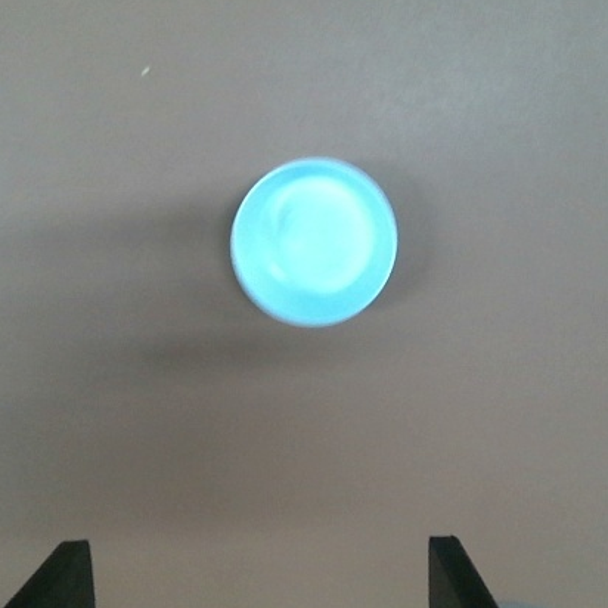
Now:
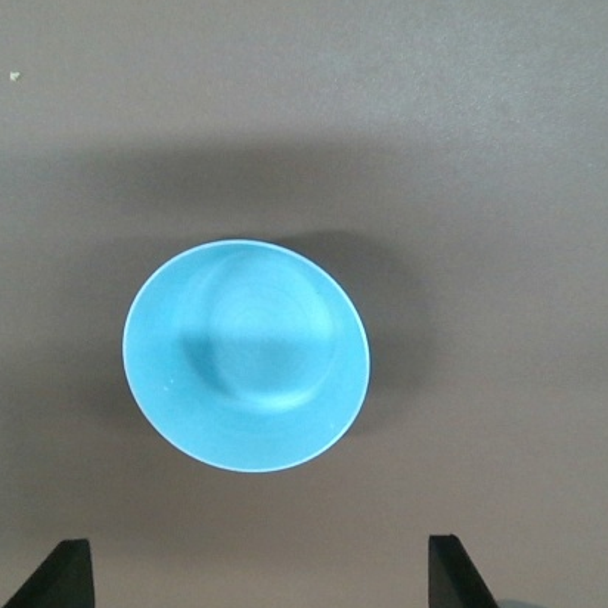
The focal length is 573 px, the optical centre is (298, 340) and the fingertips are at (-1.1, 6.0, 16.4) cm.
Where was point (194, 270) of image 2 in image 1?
[270, 194]
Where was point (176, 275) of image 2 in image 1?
[259, 198]
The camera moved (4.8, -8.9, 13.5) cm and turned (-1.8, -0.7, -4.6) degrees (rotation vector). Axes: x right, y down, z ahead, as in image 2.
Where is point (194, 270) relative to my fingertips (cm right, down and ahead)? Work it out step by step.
Same point in image 1: (270, 194)
Lens distortion: small
With the camera's turn undone = (270, 194) rotated by (1.8, 0.7, 4.6) degrees = (289, 173)
Disparity in y = 173 - 270 = -97 px
Pixels from centre = 173 - 340 = -167 px
Depth = (focal length * move down - pixels from centre * move ahead) / disparity = (573 * (-8.9) - (-167) * 13.5) / (-97) = (-5099.7 - (-2254.5)) / (-97) = -2845.2 / (-97) = 29.3 cm
Right of the camera = (x - centre x) * depth / focal length = (194 - 298) * 29.3 / 573 = -5.3 cm
Down from the camera = (y - centre y) * depth / focal length = (270 - 340) * 29.3 / 573 = -3.6 cm
Offset = (right, down, depth) - fingertips = (-5.3, -3.6, 29.3) - (-1.1, 6.0, 16.4) = (-4.2, -9.6, 12.9) cm
Is that point where the fingertips would close? no
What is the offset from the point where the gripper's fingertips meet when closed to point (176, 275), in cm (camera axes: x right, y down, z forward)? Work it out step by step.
Same point in image 1: (259, 198)
Lens distortion: small
With the camera's turn undone = (259, 198) rotated by (1.8, 0.7, 4.6) degrees = (278, 176)
Disparity in x = 278 - 176 = 102 px
Pixels from centre = 278 - 298 = -20 px
Depth = (focal length * move right - pixels from centre * move ahead) / disparity = (573 * 4.8 - (-20) * 13.5) / 102 = (2750.4 - (-270)) / 102 = 3020.4 / 102 = 29.6 cm
Right of the camera = (x - centre x) * depth / focal length = (176 - 298) * 29.6 / 573 = -6.3 cm
Down from the camera = (y - centre y) * depth / focal length = (275 - 340) * 29.6 / 573 = -3.4 cm
Offset = (right, down, depth) - fingertips = (-6.3, -3.4, 29.6) - (-1.1, 6.0, 16.4) = (-5.2, -9.4, 13.2) cm
Is that point where the fingertips would close? no
